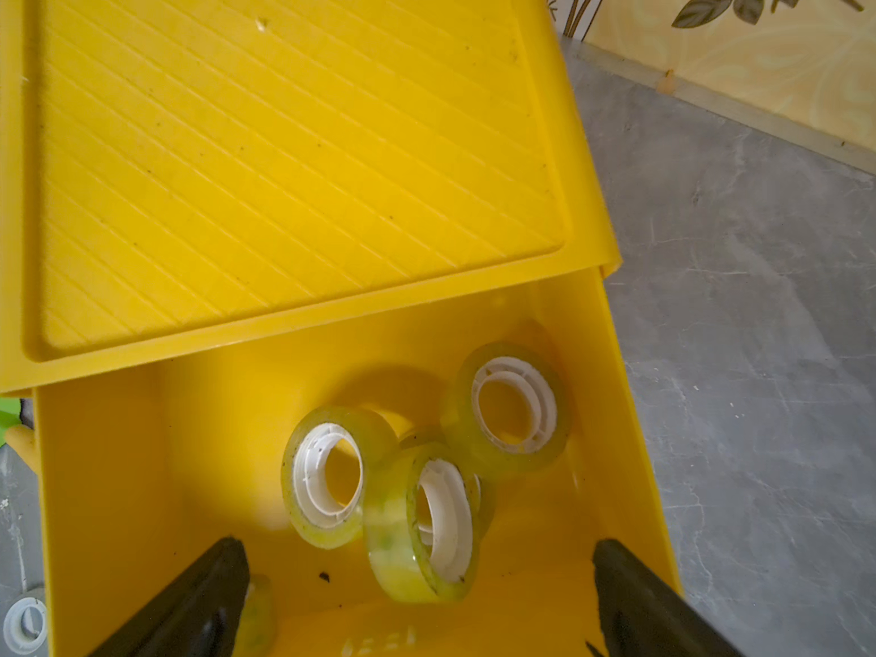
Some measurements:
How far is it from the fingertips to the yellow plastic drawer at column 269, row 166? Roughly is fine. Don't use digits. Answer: one hundred eleven millimetres
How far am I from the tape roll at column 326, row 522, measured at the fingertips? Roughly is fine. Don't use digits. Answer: fifty-five millimetres
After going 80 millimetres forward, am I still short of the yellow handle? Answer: yes
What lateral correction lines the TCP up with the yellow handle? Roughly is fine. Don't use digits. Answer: left by three hundred thirty-six millimetres
